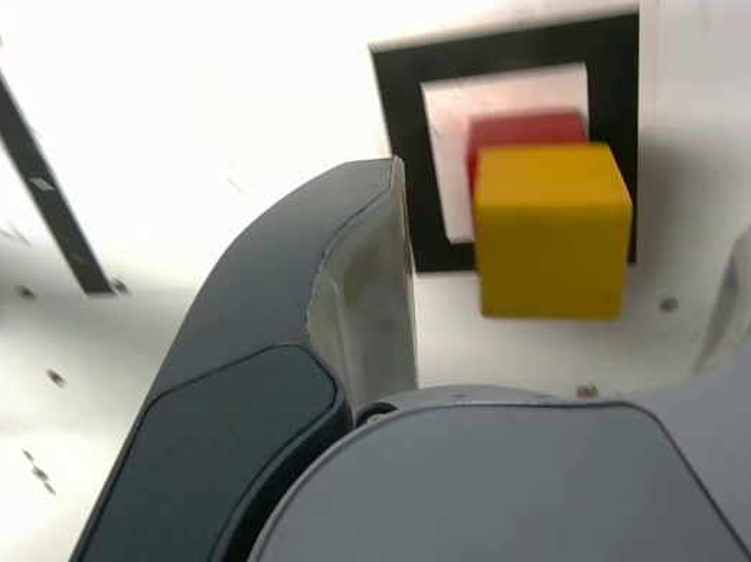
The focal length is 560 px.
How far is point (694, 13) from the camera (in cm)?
19.2
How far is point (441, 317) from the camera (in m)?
0.275
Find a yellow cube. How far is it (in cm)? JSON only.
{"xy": [554, 229], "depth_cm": 15.8}
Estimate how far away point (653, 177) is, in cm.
22.2
